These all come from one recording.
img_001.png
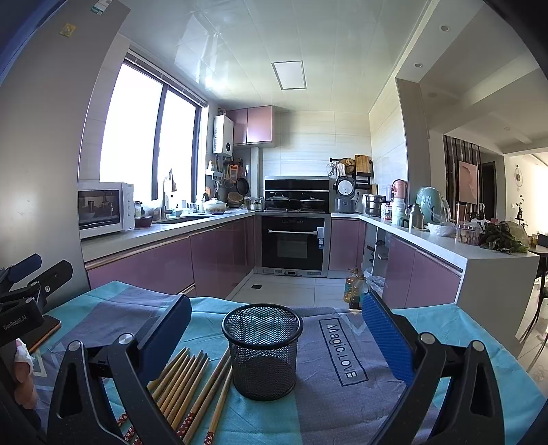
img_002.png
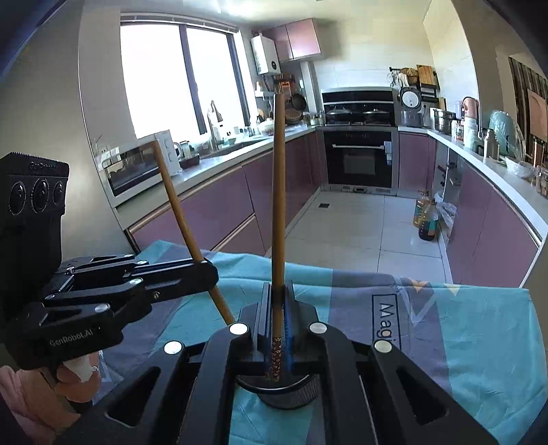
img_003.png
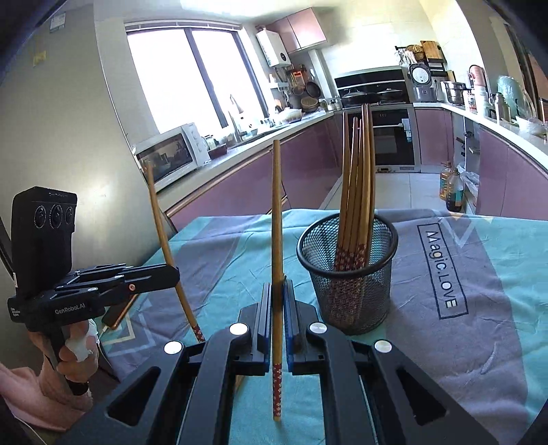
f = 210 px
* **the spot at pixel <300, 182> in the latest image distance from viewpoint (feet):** 5
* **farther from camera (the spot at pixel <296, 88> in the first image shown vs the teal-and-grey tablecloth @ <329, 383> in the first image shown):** spot at pixel <296, 88> in the first image shown
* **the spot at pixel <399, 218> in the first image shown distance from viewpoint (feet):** 4
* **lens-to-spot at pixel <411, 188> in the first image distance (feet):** 5
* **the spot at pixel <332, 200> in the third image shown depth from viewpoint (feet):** 7
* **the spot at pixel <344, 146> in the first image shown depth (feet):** 9
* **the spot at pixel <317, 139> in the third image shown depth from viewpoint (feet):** 6
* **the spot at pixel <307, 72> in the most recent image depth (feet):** 7
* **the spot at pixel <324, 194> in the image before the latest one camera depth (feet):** 8
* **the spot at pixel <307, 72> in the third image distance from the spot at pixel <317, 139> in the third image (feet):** 5
